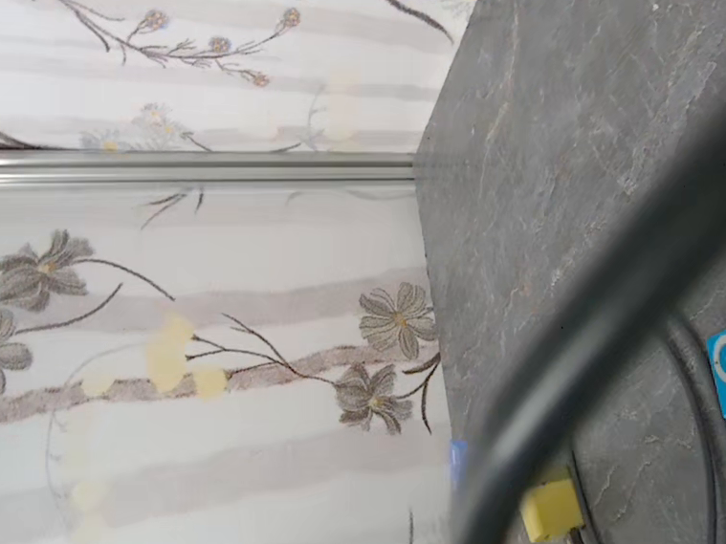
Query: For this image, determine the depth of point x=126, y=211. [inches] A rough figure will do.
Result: 35
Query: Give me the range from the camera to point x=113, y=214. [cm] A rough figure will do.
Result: 88
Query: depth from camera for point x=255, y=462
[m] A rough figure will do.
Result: 0.80
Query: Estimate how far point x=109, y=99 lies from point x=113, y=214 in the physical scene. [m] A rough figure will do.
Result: 0.14
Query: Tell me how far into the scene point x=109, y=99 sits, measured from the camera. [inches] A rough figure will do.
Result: 31
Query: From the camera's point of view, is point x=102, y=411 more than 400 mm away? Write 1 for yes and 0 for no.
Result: 1
